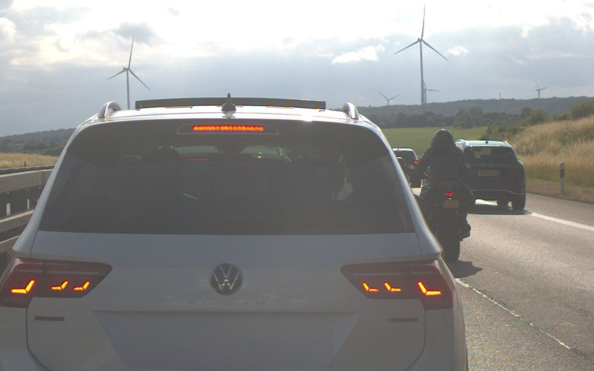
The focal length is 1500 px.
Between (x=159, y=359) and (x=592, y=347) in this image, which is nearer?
(x=159, y=359)

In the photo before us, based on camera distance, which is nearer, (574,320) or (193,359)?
(193,359)

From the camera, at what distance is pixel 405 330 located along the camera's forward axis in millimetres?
5070

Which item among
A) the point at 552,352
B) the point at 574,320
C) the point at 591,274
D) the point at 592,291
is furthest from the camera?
the point at 591,274

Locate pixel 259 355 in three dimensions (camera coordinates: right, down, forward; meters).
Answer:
(-0.13, 0.57, 5.10)

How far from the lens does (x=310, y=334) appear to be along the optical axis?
5364mm

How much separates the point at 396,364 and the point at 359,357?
0.47ft

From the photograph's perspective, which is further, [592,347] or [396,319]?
[592,347]

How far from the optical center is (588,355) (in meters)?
10.8

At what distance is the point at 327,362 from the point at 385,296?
11.7 inches

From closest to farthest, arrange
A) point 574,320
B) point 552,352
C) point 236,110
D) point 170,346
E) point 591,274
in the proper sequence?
1. point 170,346
2. point 236,110
3. point 552,352
4. point 574,320
5. point 591,274

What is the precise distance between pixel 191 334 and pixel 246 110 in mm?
1777

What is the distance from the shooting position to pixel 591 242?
23356mm

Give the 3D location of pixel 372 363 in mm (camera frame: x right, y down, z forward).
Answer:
(254, 596, 5048)

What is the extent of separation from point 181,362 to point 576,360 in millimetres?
5820

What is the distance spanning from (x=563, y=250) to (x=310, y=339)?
16.3 meters

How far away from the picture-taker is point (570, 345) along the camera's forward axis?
1124 cm

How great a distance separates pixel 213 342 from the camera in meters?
5.10

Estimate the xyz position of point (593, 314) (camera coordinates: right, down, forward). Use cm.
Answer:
(262, 113, 1336)

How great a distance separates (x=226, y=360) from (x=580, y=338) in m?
7.02

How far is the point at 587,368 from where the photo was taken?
33.4ft

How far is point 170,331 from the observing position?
510 centimetres

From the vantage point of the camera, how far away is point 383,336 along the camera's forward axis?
505cm
